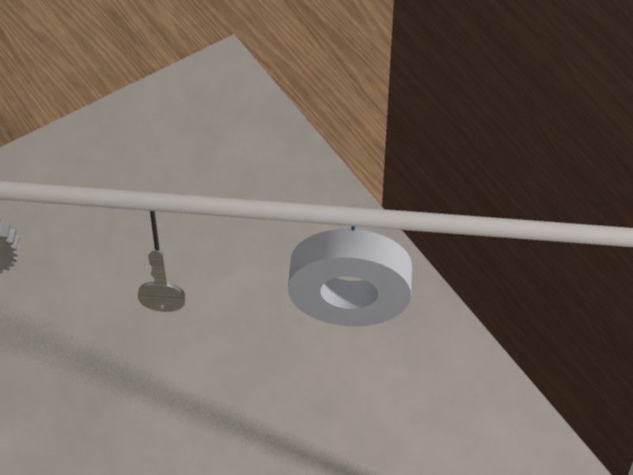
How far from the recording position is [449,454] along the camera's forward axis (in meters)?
1.309

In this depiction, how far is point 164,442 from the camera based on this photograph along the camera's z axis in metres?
1.314

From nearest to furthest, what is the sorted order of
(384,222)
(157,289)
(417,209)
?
(384,222), (157,289), (417,209)

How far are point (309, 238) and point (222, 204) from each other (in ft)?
0.175

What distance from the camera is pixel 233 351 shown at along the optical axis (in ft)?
4.472

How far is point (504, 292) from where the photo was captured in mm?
1793

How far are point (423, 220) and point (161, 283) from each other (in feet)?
0.550

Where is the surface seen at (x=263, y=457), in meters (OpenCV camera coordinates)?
(-0.041, 0.171, 1.307)

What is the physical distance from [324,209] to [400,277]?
0.188 feet

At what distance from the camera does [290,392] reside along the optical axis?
134.1 cm

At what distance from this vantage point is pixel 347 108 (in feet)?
8.958

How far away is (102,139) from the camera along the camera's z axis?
149.0cm

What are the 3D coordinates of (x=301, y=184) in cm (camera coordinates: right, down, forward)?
(-1.3, -4.6, 146.2)

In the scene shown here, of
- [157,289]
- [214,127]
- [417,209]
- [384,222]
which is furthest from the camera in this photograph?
[417,209]

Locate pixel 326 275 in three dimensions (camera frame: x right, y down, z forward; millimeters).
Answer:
(5, 21, 920)

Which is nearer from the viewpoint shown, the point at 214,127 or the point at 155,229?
the point at 155,229

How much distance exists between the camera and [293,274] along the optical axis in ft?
3.030

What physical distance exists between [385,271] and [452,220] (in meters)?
0.046

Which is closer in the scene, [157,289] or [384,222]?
[384,222]

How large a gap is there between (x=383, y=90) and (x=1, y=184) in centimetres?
187.3

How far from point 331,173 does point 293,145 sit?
0.046m

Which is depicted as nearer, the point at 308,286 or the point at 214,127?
the point at 308,286

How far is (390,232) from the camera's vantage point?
143.2cm
